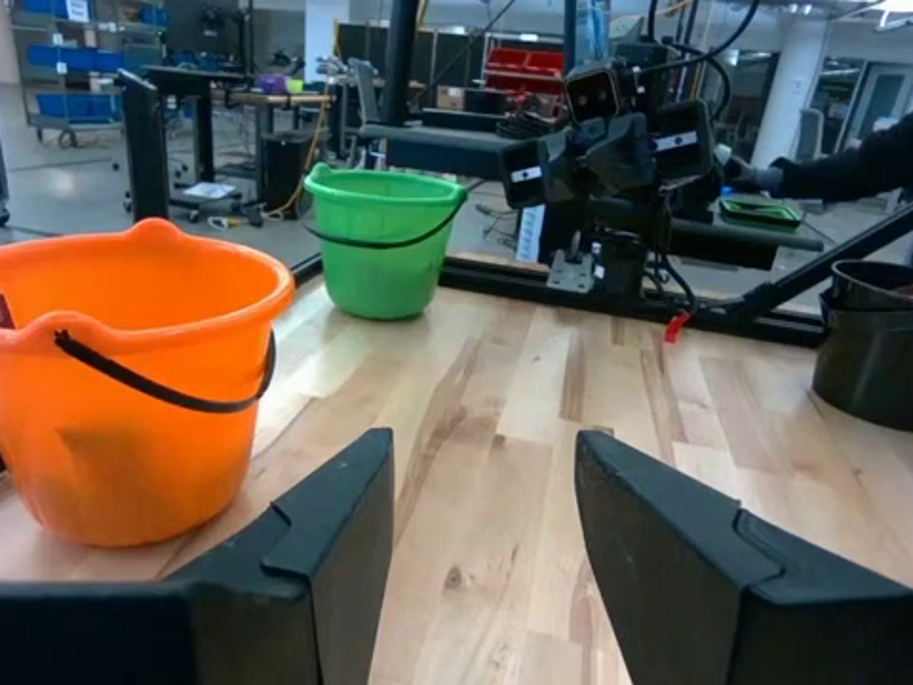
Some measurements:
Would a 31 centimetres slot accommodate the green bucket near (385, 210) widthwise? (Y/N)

Y

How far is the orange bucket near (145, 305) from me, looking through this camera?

The depth is 38.3 centimetres.

